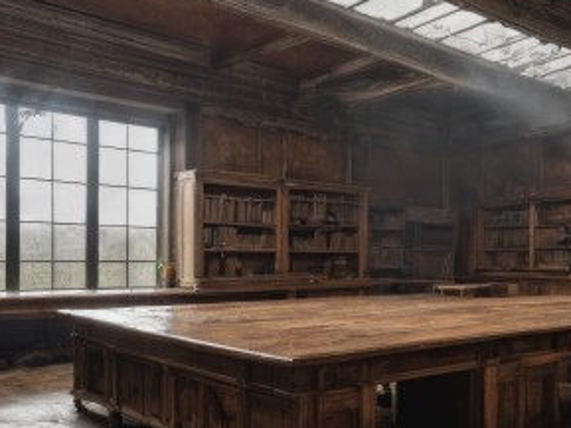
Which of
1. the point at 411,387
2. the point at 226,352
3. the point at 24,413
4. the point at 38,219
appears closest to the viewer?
the point at 226,352

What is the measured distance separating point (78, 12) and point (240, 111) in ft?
7.73

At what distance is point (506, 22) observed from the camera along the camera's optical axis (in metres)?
5.29

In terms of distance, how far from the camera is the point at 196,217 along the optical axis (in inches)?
305

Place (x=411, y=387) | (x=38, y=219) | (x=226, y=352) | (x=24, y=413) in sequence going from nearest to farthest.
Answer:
(x=226, y=352) < (x=411, y=387) < (x=24, y=413) < (x=38, y=219)

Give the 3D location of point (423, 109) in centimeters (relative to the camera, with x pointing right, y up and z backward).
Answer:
(223, 168, -1033)

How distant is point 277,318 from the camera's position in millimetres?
3786

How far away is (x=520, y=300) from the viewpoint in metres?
4.99

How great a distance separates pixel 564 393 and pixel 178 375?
2.80 meters

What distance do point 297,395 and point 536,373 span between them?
1452mm

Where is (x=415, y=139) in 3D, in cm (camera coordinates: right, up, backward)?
(214, 122, -1052)

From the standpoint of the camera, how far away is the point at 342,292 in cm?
873

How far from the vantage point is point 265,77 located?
28.1 feet

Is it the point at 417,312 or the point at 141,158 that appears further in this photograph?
the point at 141,158

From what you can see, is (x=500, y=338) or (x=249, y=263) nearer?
(x=500, y=338)

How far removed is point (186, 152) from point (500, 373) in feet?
18.9

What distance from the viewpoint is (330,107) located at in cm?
940

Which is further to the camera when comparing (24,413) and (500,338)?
(24,413)

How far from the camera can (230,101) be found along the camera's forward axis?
8.49 m

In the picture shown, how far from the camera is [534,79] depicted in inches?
308

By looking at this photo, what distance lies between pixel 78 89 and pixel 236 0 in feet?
9.12

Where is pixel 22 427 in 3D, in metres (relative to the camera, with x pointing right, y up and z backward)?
(-1.60, -1.32, -4.24)

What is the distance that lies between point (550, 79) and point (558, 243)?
2.52m
